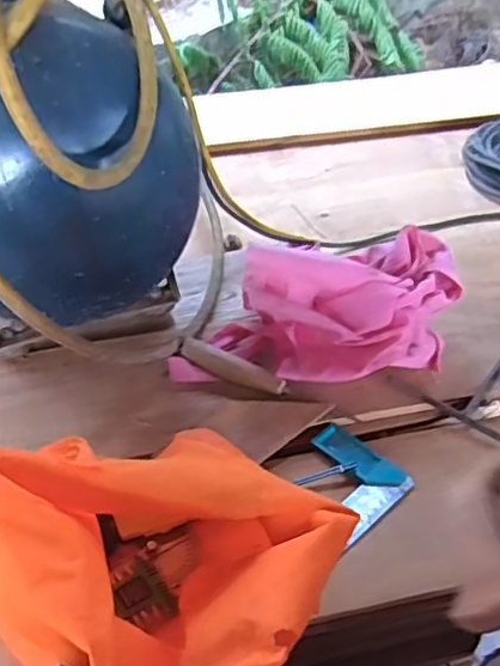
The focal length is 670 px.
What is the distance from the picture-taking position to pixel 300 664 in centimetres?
64.4

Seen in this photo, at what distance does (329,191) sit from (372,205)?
0.075 m

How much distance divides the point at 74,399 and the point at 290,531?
359mm

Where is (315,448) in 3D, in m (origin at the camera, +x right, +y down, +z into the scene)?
(0.069, 0.128, 0.713)

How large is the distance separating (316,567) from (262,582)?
37mm

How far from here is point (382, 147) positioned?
1382 mm

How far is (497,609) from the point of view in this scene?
323 millimetres

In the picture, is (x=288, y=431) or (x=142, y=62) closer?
(x=142, y=62)

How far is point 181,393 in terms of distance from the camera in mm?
763

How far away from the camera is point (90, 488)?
445mm

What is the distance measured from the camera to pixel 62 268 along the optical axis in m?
0.669

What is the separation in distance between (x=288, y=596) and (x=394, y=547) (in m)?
0.225

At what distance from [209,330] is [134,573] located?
1.177 feet

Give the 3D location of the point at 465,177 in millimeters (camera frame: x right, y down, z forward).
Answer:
(357, -245, 1229)

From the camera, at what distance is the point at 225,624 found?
411 mm

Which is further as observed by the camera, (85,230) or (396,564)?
(85,230)

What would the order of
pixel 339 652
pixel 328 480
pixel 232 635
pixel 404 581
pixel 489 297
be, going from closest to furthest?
pixel 232 635 < pixel 404 581 < pixel 339 652 < pixel 328 480 < pixel 489 297

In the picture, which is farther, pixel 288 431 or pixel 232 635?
pixel 288 431

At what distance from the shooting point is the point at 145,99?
638mm

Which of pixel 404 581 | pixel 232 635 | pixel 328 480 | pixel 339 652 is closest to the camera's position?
pixel 232 635

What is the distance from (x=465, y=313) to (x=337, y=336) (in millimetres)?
231

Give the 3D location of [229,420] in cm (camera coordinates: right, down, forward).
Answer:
(-2.4, 9.8, 72.1)

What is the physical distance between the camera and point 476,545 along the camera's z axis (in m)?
0.355
